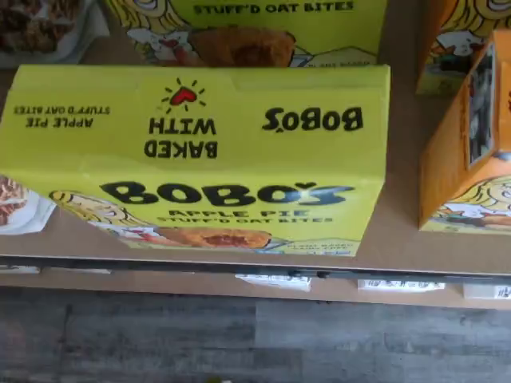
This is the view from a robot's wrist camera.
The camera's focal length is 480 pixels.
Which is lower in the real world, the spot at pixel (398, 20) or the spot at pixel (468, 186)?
spot at pixel (398, 20)
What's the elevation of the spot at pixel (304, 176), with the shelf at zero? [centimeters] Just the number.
15.0
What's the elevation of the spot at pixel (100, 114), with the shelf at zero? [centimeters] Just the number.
15.4
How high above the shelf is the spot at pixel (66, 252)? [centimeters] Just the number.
0.0
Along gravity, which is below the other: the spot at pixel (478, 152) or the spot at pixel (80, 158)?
spot at pixel (478, 152)
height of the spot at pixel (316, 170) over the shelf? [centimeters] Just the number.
15.2
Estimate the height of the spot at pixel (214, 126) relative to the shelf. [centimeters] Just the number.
15.4
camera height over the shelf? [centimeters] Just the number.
32.3
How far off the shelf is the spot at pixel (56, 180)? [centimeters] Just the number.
14.6
